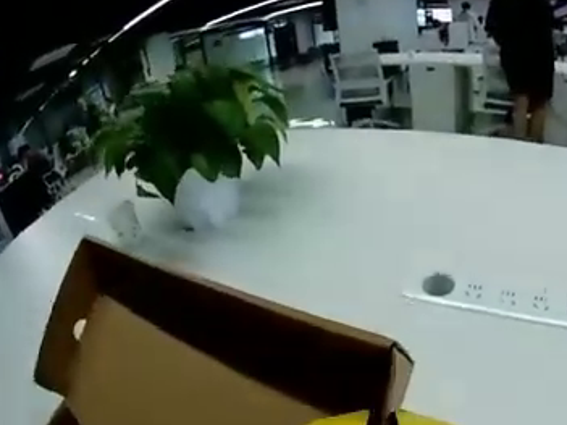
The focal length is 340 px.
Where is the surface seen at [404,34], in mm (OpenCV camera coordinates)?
(1774, -2991, 4831)

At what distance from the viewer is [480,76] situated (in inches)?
96.25

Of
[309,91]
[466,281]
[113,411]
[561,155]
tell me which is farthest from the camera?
[309,91]

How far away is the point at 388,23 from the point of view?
189.87 inches

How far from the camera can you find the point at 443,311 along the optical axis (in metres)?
0.343

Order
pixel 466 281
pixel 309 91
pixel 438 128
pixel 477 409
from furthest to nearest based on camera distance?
pixel 309 91
pixel 438 128
pixel 466 281
pixel 477 409

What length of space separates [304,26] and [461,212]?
5897mm

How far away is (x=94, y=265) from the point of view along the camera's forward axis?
11.03 inches

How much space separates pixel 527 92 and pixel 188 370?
9.093ft

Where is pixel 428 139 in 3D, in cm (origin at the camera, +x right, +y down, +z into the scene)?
(37.0, -19.9, 82.3)

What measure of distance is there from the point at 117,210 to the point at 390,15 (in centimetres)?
556.2

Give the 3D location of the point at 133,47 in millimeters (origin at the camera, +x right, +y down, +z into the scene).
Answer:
(-2896, -2953, 5272)

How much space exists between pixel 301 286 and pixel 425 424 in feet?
1.212

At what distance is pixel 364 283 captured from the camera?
1.381 ft

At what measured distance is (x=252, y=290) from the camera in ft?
1.539

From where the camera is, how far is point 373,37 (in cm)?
500.5

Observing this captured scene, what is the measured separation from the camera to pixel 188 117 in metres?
0.533

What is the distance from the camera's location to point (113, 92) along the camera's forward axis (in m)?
5.380

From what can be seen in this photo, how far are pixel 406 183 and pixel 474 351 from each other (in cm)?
40.3

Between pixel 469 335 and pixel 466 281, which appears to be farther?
pixel 466 281

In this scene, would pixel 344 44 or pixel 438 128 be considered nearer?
pixel 438 128

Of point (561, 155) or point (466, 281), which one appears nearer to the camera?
point (466, 281)

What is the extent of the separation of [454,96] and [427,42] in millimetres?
2720
